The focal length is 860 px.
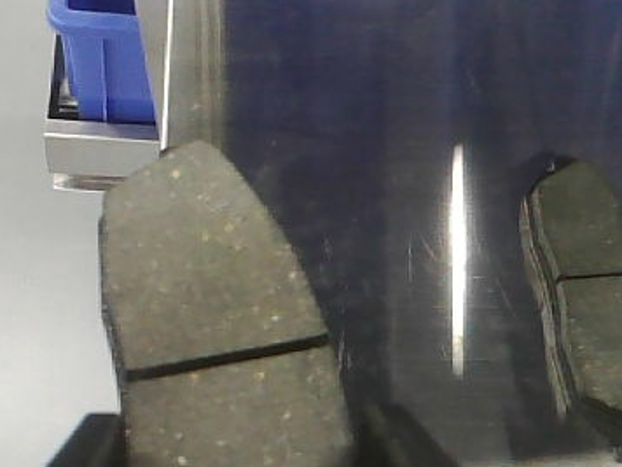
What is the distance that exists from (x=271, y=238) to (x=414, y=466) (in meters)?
0.046

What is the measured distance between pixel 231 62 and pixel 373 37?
0.063 m

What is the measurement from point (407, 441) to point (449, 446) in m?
0.194

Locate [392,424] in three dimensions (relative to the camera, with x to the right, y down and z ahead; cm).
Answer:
(1.1, 2.6, 11.7)

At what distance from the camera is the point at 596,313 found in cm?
31.3

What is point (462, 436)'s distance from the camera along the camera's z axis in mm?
297

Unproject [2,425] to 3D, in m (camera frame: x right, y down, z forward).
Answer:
(-0.397, 0.248, 1.088)

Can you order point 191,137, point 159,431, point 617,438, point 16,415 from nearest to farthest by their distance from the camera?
point 159,431 → point 617,438 → point 191,137 → point 16,415

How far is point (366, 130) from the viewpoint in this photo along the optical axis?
35.9 cm

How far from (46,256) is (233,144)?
0.895 metres

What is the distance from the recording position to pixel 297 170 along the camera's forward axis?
13.68 inches

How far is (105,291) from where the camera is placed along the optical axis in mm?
129

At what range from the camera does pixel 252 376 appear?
0.118m

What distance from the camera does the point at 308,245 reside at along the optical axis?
32.9 cm

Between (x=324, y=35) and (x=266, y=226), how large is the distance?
263 mm

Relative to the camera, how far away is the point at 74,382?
3.668ft

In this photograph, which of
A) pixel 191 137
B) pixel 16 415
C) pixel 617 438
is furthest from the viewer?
pixel 16 415

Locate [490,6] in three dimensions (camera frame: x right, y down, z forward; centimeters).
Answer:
(7.9, -10.1, 39.7)

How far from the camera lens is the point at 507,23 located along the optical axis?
39.2 centimetres

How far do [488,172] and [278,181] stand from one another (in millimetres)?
83

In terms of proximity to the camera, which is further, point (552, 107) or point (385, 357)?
point (552, 107)

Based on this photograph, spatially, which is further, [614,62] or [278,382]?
[614,62]
